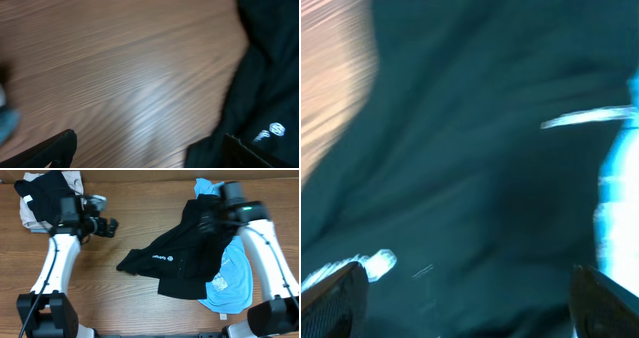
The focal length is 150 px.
- On which side, left or right, of the fingers is the black shirt at column 270, row 70?
= right
- Distance the end effector must still advance to come level with the black shirt at column 270, row 70 in inches? Just the number.
= 8.7
